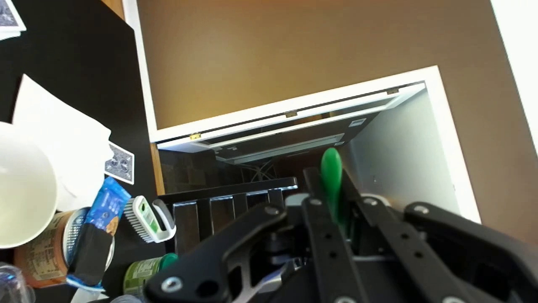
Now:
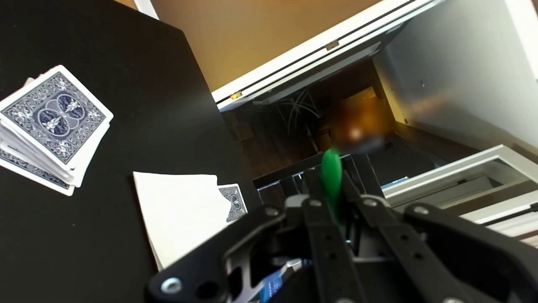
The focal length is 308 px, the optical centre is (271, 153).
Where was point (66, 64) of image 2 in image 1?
out of view
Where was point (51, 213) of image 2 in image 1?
out of view
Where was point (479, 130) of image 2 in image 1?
hidden
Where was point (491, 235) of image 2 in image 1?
on the gripper
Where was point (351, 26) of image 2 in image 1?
[312, 100]
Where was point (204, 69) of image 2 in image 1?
[174, 103]
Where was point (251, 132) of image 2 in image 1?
[206, 179]
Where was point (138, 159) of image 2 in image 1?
[37, 73]
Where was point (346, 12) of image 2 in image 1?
[309, 88]
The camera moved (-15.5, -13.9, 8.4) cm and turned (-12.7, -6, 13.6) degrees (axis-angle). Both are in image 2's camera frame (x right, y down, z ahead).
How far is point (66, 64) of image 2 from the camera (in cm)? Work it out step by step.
In image 1: out of view, so can't triangulate
Estimated depth ≈ 30.9 cm
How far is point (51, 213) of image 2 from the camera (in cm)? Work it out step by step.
In image 1: out of view, so can't triangulate
Estimated depth ≈ 23.4 cm
